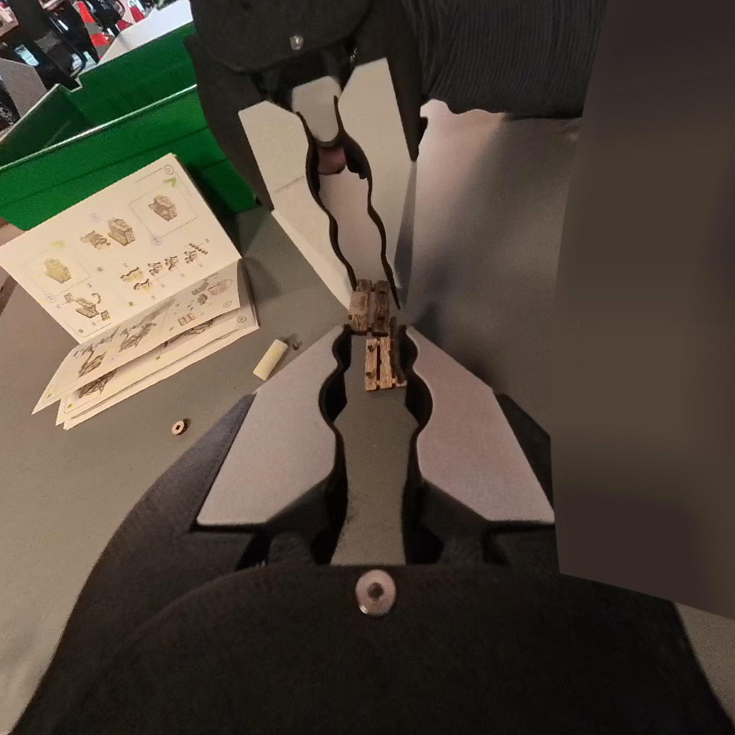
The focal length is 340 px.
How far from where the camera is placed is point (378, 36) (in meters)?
0.135

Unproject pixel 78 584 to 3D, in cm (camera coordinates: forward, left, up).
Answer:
(19.5, 15.8, -12.0)

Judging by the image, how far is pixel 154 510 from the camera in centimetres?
6.7

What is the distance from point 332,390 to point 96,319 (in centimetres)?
30.6

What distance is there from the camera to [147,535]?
6.3 cm

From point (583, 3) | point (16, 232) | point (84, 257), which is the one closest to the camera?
point (583, 3)

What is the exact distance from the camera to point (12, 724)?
0.170m

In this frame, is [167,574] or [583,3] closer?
[167,574]

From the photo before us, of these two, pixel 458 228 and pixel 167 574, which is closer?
pixel 167 574

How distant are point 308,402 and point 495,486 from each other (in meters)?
0.051

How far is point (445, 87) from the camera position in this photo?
22.9 cm

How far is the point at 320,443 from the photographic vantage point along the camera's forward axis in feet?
0.265

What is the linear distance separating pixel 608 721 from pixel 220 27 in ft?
0.714

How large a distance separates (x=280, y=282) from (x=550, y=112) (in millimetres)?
250

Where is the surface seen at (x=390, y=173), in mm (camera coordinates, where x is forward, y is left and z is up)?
(147, -11, 86)

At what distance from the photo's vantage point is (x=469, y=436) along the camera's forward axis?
0.266ft

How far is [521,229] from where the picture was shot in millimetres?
217

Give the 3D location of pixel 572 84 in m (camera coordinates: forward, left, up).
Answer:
(0.230, -0.147, 0.201)

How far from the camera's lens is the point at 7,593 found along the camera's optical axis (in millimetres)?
207

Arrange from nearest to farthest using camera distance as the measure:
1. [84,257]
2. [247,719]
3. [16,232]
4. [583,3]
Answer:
1. [247,719]
2. [583,3]
3. [84,257]
4. [16,232]

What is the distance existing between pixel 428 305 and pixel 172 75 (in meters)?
0.439

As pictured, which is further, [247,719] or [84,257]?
[84,257]

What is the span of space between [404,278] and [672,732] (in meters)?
0.152
